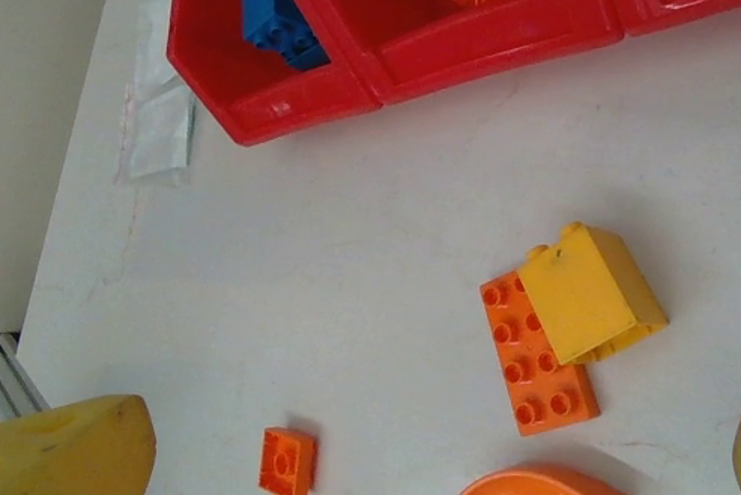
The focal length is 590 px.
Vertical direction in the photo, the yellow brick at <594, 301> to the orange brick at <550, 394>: down.
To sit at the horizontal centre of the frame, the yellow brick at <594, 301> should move left.
